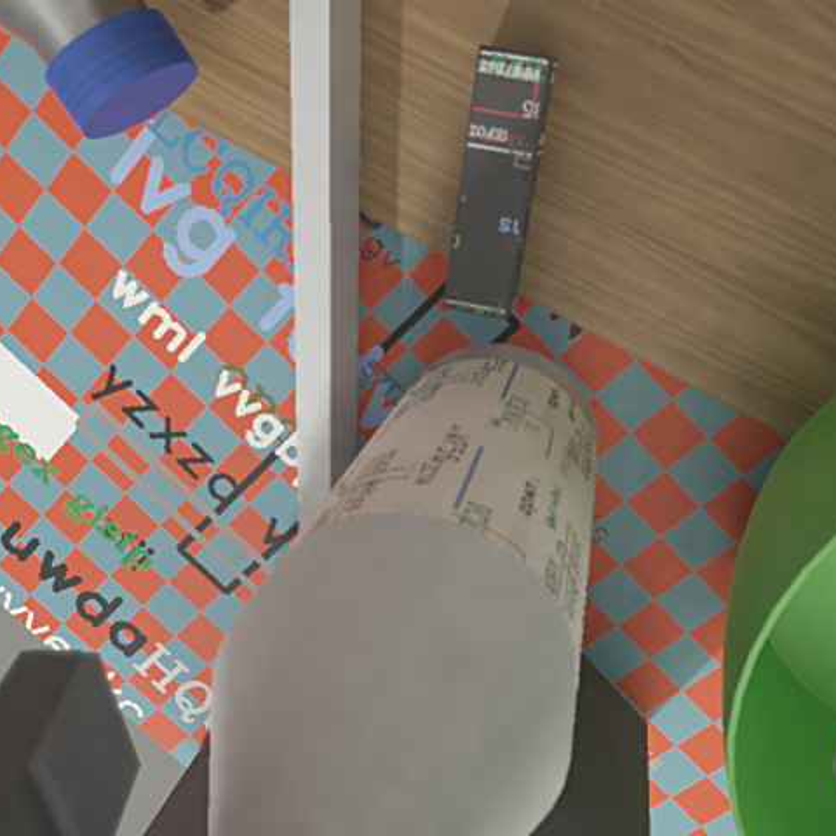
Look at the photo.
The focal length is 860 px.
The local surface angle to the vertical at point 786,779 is 10°.
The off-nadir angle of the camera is 24°.
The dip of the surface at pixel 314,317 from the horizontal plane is 0°.
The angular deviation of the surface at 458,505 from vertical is 0°.
